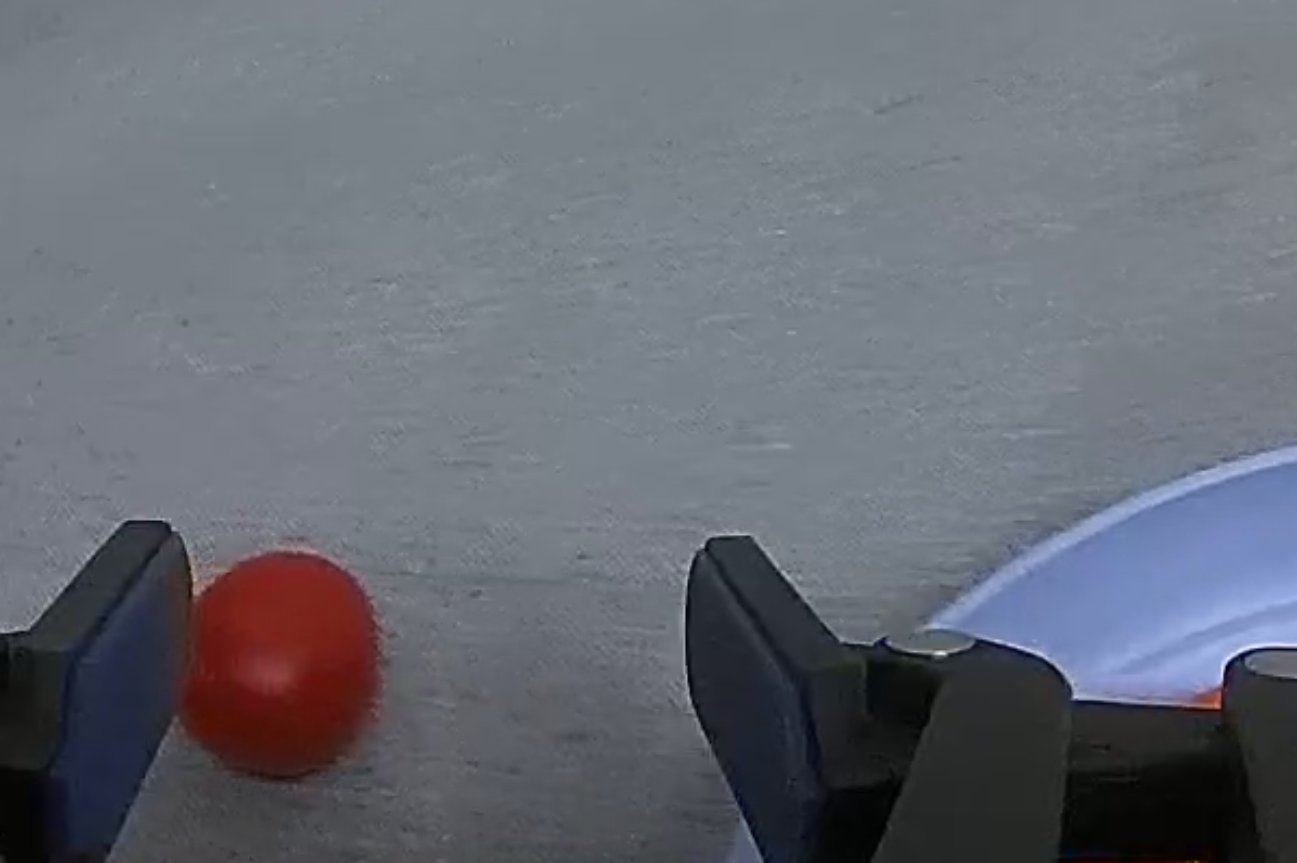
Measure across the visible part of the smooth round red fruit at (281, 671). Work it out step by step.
Real size: about 3.4 cm
Edges: (268, 775), (298, 552)
Size in the image = sqrt((298 - 268)^2 + (775 - 552)^2) = 225 px
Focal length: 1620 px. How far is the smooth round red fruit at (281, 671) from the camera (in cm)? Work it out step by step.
Depth = focal length * real size / size in the image = 1620 * 3.4 / 225 = 24.5 cm
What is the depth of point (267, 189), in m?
0.322
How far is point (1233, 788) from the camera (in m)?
0.080
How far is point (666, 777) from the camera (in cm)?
21.9
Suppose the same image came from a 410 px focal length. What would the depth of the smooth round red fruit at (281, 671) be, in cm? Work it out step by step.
Depth = focal length * real size / size in the image = 410 * 3.4 / 225 = 6.2 cm
